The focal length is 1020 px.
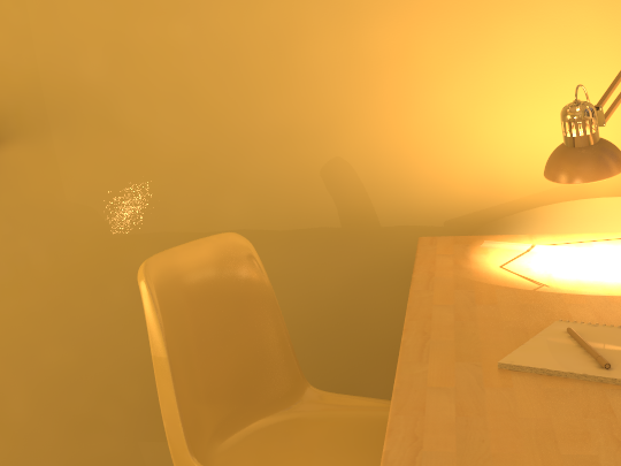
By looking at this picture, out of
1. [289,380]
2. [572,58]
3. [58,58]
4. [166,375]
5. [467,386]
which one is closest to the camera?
[467,386]

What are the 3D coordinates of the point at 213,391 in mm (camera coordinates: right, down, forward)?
(-179, 292, 1874)

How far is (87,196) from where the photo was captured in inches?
94.4

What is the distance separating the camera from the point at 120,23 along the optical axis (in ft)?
7.59

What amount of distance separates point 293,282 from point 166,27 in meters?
0.65

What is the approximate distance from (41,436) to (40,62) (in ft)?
3.05

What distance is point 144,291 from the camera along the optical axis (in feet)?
5.64

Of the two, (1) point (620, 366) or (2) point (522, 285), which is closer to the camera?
(1) point (620, 366)

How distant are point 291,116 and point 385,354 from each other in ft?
1.93

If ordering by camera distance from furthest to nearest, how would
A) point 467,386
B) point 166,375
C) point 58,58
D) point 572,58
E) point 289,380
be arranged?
point 58,58
point 572,58
point 289,380
point 166,375
point 467,386

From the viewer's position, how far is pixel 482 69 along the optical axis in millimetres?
2227

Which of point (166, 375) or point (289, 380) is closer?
point (166, 375)

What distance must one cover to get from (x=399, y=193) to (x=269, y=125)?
0.33 meters

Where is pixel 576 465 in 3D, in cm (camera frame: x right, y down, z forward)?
(25, 22, 99)

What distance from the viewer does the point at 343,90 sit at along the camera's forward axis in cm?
228

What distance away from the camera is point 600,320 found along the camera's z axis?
1.49 metres

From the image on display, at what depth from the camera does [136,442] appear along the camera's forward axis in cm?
249

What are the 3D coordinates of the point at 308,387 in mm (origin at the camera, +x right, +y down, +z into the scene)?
(-4, 308, 2049)

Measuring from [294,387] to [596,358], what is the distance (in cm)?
87

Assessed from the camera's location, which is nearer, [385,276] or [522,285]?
[522,285]

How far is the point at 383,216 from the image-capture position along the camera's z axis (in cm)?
231

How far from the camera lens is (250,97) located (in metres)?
2.31

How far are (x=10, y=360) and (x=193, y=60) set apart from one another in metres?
0.88
